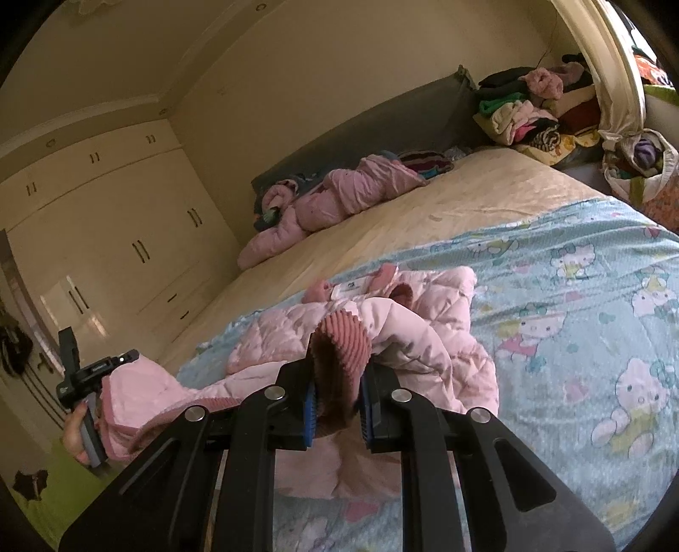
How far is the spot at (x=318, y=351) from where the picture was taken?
0.1 m.
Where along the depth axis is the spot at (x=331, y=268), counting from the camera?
0.9 m.
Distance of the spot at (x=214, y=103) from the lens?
2.1 m.
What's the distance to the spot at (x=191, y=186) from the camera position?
2.6 m.
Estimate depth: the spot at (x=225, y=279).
2.7 m.
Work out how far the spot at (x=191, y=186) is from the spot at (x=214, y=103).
1.0 m.
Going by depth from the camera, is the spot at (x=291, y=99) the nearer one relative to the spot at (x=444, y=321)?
No.
